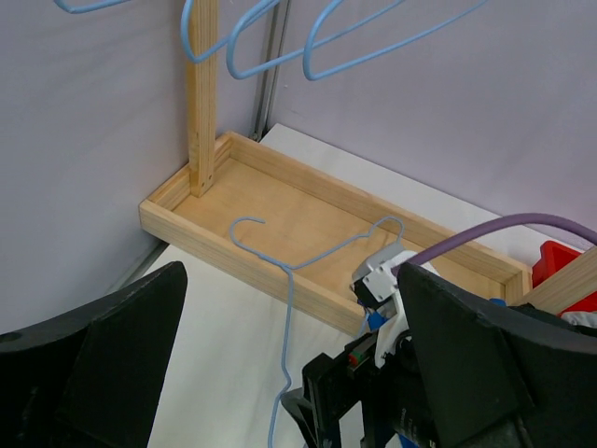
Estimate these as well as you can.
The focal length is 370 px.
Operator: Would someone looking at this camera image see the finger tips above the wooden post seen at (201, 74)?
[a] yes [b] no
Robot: [b] no
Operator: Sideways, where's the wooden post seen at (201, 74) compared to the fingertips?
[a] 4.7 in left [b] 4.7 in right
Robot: [a] 4.7 in left
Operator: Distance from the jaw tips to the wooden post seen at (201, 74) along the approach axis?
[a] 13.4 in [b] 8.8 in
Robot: [a] 13.4 in
